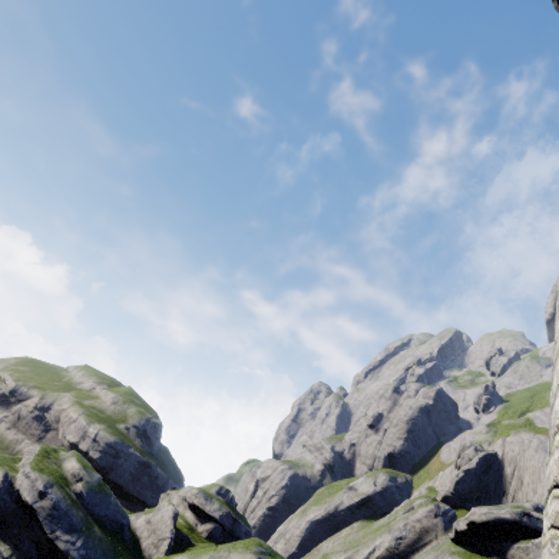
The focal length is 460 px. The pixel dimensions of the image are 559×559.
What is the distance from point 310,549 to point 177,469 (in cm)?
2532

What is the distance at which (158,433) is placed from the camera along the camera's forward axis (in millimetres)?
70547

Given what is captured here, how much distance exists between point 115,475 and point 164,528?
21988mm

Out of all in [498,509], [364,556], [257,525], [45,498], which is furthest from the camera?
[257,525]

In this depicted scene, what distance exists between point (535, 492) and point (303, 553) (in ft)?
110

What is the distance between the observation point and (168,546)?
3923 cm

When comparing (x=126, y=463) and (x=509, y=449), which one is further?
(x=509, y=449)

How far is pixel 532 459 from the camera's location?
63.1 meters

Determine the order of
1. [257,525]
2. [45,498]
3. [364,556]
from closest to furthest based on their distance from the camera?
[45,498]
[364,556]
[257,525]

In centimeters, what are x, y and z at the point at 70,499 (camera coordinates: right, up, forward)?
(-1722, -1820, 3670)

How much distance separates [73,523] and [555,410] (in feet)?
137

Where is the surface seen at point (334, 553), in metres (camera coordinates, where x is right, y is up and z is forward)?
(6.17, -31.23, 50.65)

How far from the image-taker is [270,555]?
121 ft

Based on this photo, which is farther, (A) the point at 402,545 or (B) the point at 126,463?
(B) the point at 126,463

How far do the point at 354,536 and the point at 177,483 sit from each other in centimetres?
2966

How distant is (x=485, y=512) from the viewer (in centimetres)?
4057

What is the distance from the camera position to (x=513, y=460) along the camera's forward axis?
64333 millimetres

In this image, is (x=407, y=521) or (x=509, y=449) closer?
(x=407, y=521)

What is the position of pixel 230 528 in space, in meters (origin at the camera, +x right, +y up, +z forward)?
(-5.15, -25.65, 45.87)

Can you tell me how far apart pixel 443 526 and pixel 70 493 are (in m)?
42.3

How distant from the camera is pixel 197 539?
43005mm

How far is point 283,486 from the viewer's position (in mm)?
76130

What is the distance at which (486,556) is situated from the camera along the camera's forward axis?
40570 millimetres
